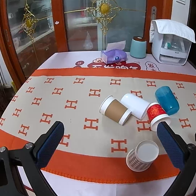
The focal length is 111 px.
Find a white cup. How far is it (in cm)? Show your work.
Position in the image: (134, 105)
Edge pixels: (122, 97), (146, 112)
Apparent size = √((146 − 122)² + (112 − 97)²) = 28 px
Physical size ≈ 9.3 cm
Distance = focal length × physical size / apparent size = 111 × 9.3 / 28 = 36.9 cm
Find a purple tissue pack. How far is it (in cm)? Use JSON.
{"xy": [113, 56], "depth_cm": 62.3}
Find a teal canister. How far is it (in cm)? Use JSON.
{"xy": [138, 47], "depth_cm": 65.5}
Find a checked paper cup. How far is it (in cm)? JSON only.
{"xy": [141, 156], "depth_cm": 19.4}
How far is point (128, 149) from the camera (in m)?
0.280
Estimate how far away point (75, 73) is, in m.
0.565
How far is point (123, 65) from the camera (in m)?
0.630
